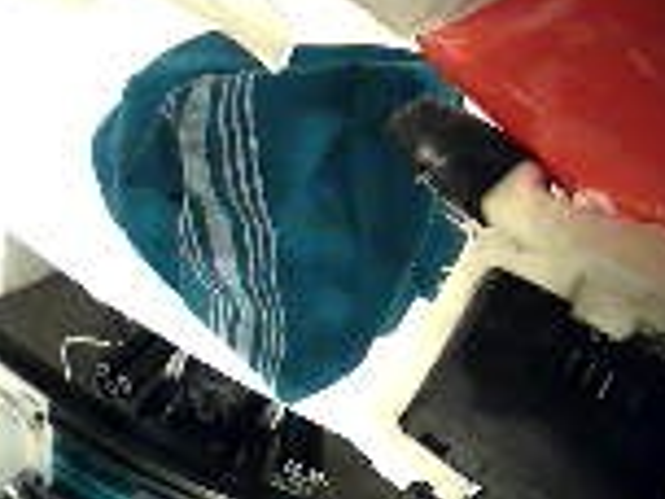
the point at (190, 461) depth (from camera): 0.302 m
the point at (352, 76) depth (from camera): 0.162 m
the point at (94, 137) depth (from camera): 0.259 m
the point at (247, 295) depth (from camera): 0.238 m
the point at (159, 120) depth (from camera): 0.184 m
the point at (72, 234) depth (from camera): 0.305 m
